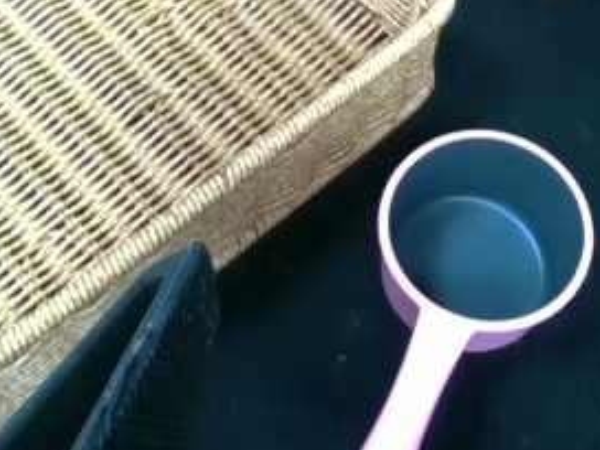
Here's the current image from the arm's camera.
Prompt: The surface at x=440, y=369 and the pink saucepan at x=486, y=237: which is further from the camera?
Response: pink saucepan at x=486, y=237

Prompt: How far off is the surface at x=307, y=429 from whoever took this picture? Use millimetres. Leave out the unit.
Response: 299

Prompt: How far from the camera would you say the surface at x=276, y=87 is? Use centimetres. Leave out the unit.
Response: 35.8

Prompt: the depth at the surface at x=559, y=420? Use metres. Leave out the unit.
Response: 0.291

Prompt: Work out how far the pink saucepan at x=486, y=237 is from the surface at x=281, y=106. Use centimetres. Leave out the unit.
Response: 11.6

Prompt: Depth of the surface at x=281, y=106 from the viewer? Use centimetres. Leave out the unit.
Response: 35.3

